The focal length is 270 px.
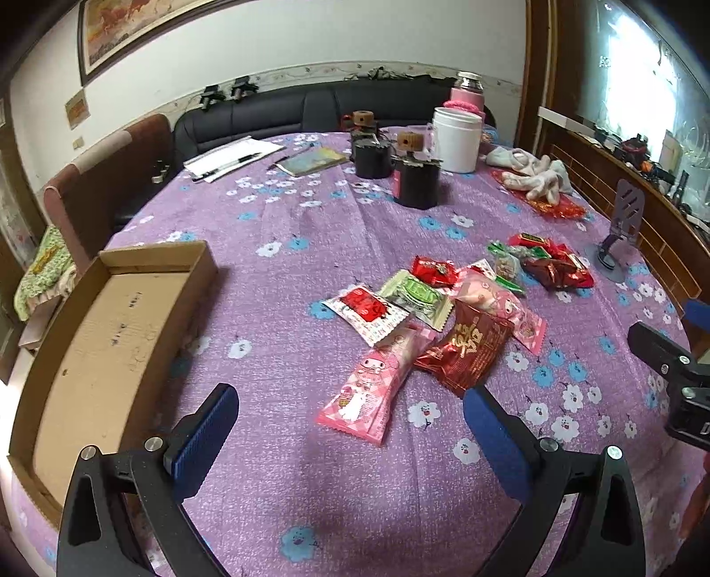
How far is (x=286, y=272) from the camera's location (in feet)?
0.82

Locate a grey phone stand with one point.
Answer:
[621,231]

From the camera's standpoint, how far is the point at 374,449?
0.485 ft

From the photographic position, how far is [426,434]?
0.498 feet

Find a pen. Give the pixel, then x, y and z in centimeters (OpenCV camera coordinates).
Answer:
(248,157), at (-21.2, -30.6, 47.7)

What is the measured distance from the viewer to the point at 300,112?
1.11 meters

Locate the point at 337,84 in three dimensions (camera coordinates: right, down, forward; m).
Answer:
(-0.073, -1.169, 1.094)

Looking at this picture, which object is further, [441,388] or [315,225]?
[315,225]

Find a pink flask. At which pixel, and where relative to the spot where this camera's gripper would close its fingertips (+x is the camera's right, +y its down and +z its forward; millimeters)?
(466,91), offset (218, -439, 230)

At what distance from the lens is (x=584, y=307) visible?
0.21m

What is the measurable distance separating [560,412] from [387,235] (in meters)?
0.23

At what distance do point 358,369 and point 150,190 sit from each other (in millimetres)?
1505

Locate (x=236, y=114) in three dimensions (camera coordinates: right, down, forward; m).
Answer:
(-0.601, -1.005, 1.078)

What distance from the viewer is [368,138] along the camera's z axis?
0.38m

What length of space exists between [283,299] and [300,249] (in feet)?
0.22

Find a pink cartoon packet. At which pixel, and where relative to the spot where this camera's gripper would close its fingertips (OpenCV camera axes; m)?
[377, 379], offset (0.016, 0.010, 0.029)

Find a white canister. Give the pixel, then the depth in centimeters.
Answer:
(457,137), 35.3 centimeters

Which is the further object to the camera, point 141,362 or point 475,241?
point 475,241

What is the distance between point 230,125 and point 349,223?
1342 millimetres

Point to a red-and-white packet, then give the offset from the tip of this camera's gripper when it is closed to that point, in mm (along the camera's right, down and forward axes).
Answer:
(364,310), offset (10, -31, 58)

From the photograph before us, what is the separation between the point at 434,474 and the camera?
0.13 metres

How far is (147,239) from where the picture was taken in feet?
1.02

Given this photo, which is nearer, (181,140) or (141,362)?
(141,362)
